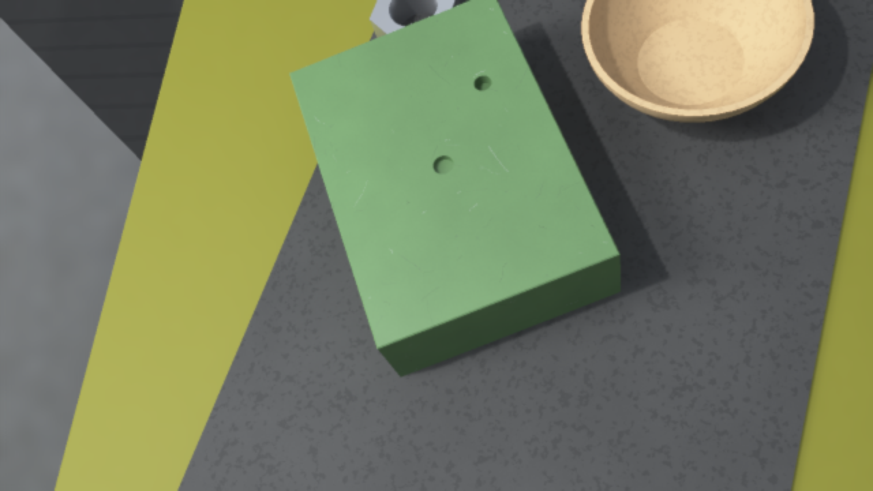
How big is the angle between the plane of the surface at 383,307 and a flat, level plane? About 0 degrees.
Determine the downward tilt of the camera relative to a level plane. About 63 degrees.
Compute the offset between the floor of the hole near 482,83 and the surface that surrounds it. About 0.006 m.
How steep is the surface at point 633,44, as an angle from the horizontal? About 39 degrees.
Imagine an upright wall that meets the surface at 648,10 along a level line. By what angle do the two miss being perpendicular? About 43 degrees.
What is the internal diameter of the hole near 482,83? About 0.008 m.
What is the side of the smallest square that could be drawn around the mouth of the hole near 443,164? About 0.009 m.
